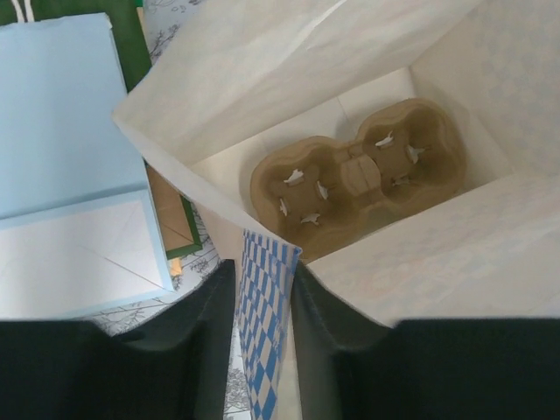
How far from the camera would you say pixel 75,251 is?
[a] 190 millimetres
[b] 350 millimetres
b
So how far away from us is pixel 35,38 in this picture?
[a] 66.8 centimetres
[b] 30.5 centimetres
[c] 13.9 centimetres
b
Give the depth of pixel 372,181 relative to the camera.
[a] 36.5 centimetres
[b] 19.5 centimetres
a
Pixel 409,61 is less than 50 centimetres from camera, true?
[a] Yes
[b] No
a
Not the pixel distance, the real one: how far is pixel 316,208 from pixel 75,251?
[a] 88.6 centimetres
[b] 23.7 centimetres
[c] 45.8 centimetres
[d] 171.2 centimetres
b
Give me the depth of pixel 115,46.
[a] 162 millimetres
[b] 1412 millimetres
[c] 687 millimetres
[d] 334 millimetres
d
